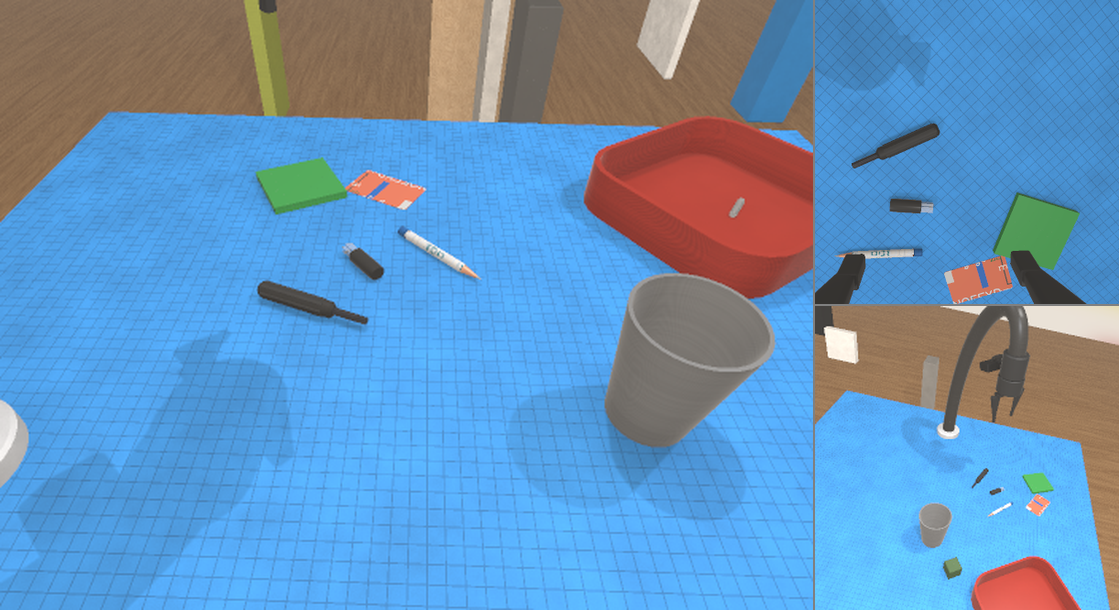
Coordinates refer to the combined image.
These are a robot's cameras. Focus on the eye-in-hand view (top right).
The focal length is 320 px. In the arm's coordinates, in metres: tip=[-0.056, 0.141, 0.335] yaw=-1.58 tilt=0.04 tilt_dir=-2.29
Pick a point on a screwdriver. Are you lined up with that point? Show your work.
Screwdriver: at (901, 144)
Spot straight below the gripper: (922, 144)
Gap right in the picture ≈ -0.025 m
Gap up in the picture ≈ 0.004 m
Picture right, in the arm's axes = (cos(yaw), sin(yaw)) = (cos(-1.58), sin(-1.58)) = (-0.009, -1.000)
Picture up, in the arm's axes = (-sin(yaw), cos(yaw)) = (1.000, -0.009)
Move = gap right × picture right + gap up × picture up = -0.025 × (-0.009, -1.000) + 0.004 × (1.000, -0.009) = (0.004, 0.025) m
Goal = tip + move = (-0.056, 0.141) + (0.004, 0.025) = (-0.052, 0.166) m
Distance to move = √(0.004² + 0.025²) = 0.025 m
Lined up (within 0.02 m)? 0.025 ≥ 0.02, so no
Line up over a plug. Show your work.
Plug: at (910, 206)
Spot straight below the gripper: (922, 144)
Gap right in the picture ≈ -0.016 m
Gap up in the picture ≈ -0.074 m
Picture right, in the arm's axes = (cos(yaw), sin(yaw)) = (cos(-1.58), sin(-1.58)) = (-0.009, -1.000)
Picture up, in the arm's axes = (-sin(yaw), cos(yaw)) = (1.000, -0.009)
Move = gap right × picture right + gap up × picture up = -0.016 × (-0.009, -1.000) + (-0.074) × (1.000, -0.009) = (-0.074, 0.017) m
Goal = tip + move = (-0.056, 0.141) + (-0.074, 0.017) = (-0.130, 0.158) m
Distance to move = √((-0.074)² + 0.017²) = 0.076 m
Lined up already (within 0.02 m)? 0.076 ≥ 0.02, so no
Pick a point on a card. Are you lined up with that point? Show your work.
Card: at (978, 279)
Spot straight below the gripper: (922, 144)
Gap right in the picture ≈ 0.074 m
Gap up in the picture ≈ -0.191 m
Picture right, in the arm's axes = (cos(yaw), sin(yaw)) = (cos(-1.58), sin(-1.58)) = (-0.009, -1.000)
Picture up, in the arm's axes = (-sin(yaw), cos(yaw)) = (1.000, -0.009)
Move = gap right × picture right + gap up × picture up = 0.074 × (-0.009, -1.000) + (-0.191) × (1.000, -0.009) = (-0.192, -0.072) m
Goal = tip + move = (-0.056, 0.141) + (-0.192, -0.072) = (-0.248, 0.069) m
Distance to move = √((-0.192)² + (-0.072)²) = 0.205 m
Lined up (within 0.02 m)? 0.205 ≥ 0.02, so no
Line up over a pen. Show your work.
Pen: at (887, 253)
Spot straight below the gripper: (922, 144)
Gap right in the picture ≈ -0.048 m
Gap up in the picture ≈ -0.140 m
Picture right, in the arm's axes = (cos(yaw), sin(yaw)) = (cos(-1.58), sin(-1.58)) = (-0.009, -1.000)
Picture up, in the arm's axes = (-sin(yaw), cos(yaw)) = (1.000, -0.009)
Move = gap right × picture right + gap up × picture up = -0.048 × (-0.009, -1.000) + (-0.140) × (1.000, -0.009) = (-0.140, 0.049) m
Goal = tip + move = (-0.056, 0.141) + (-0.140, 0.049) = (-0.196, 0.190) m
Distance to move = √((-0.140)² + 0.049²) = 0.148 m
Lined up already (within 0.02 m)? 0.148 ≥ 0.02, so no
